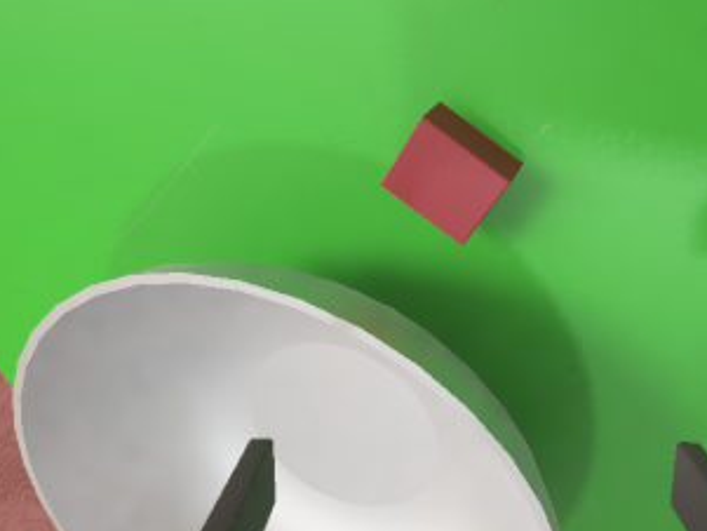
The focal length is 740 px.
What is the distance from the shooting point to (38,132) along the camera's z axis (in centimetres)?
27.7

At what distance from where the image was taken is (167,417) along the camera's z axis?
0.968 feet

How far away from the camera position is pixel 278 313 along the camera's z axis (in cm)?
26.1

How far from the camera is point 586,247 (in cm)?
21.0

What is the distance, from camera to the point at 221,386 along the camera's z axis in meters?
0.292

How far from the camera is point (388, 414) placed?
266mm

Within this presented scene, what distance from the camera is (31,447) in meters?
0.265

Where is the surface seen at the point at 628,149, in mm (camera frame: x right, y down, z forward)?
(74, -31, 193)

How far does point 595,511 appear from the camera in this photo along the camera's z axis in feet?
0.829

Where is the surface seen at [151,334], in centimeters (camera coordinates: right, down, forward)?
(-7.0, 2.5, 26.7)

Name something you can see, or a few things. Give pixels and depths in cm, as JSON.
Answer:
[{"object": "block", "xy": [449, 172], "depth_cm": 20.0}, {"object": "bowl", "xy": [341, 428], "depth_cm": 27.9}]
